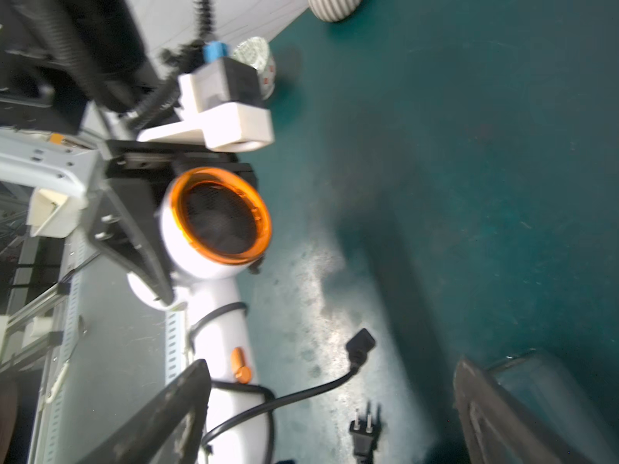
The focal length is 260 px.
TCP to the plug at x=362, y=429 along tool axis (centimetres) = 9.0
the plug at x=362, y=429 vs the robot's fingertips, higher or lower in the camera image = lower
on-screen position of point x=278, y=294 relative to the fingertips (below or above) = above
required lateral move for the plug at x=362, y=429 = right
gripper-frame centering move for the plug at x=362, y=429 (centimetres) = right by 3.3 and down by 20.6
